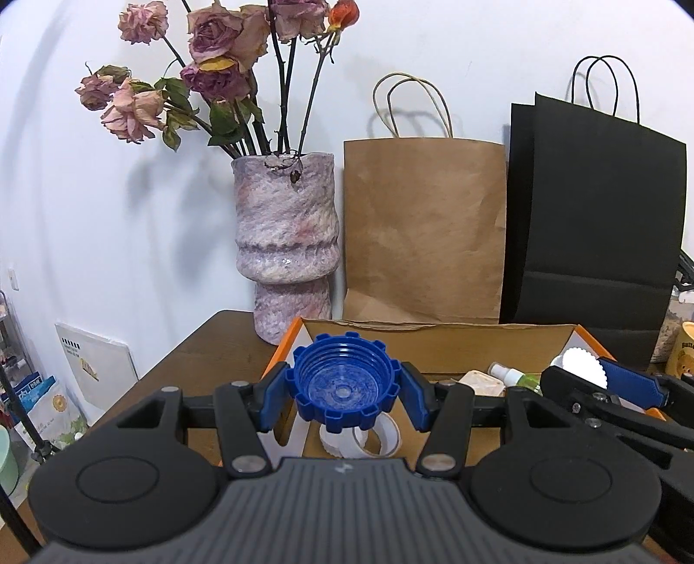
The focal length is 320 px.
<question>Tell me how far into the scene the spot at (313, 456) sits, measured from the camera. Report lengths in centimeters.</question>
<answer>24.6 centimeters.</answer>
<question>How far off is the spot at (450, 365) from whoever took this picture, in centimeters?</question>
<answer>34.4 centimeters.</answer>
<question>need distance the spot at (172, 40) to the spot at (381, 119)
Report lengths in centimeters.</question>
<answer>41.1 centimeters.</answer>
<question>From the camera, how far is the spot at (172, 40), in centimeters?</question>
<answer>38.2 centimeters.</answer>
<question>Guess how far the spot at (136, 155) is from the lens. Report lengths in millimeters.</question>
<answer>484 millimeters.</answer>
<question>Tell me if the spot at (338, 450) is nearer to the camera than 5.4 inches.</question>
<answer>Nope.</answer>
